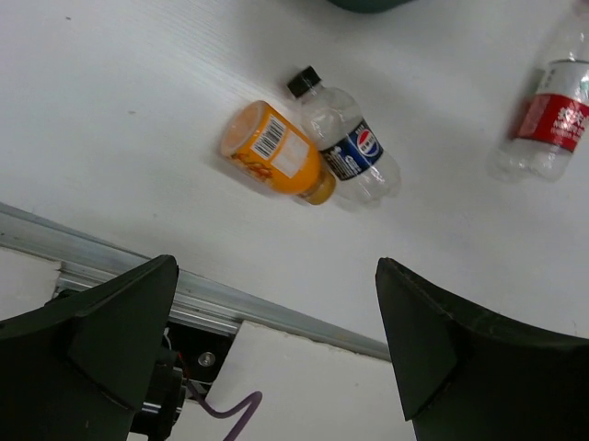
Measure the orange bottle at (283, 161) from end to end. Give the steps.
Real span ≈ 12.2 cm
Opposite edges: (233, 119), (327, 198)
Apparent span = √((327 - 233)² + (198 - 119)²) = 123 px
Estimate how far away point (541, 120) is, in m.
0.394
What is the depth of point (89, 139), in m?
0.345
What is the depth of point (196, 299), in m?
0.425
